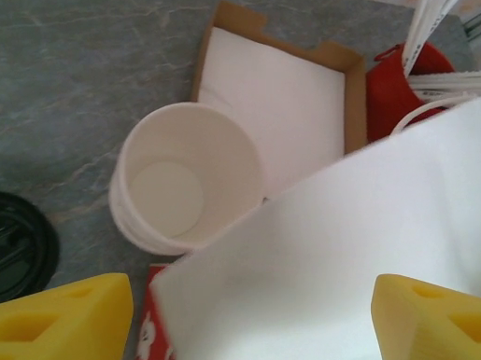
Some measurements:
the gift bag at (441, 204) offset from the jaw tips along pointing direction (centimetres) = 6.4
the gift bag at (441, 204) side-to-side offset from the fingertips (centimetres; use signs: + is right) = +8.2
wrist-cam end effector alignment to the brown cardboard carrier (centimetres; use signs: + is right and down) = [-2.0, -2.7]
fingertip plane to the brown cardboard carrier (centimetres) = 39.6
